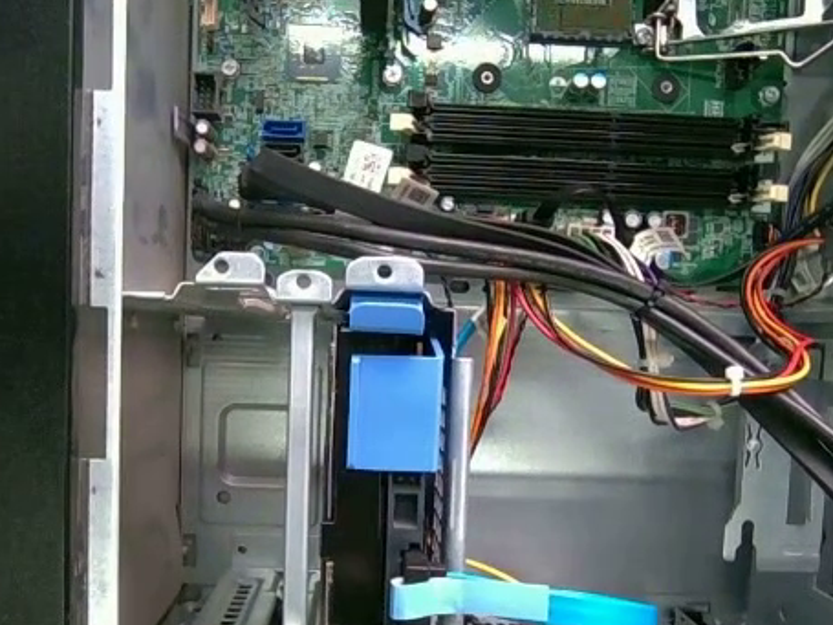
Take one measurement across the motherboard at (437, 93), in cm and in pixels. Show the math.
Actual span ≈ 24.3 cm
Edge pixels: (195, 77), (781, 116)
Apparent span = sqrt((781 - 195)^2 + (116 - 77)^2) = 587 px
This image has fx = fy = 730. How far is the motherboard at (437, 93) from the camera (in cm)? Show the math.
Depth = focal length * actual span / apparent span = 730 * 24.3 / 587 = 30.2 cm
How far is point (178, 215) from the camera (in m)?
0.283
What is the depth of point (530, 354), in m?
0.323
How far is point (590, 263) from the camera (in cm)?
24.5
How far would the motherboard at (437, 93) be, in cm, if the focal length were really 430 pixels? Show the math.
Depth = focal length * actual span / apparent span = 430 * 24.3 / 587 = 17.8 cm
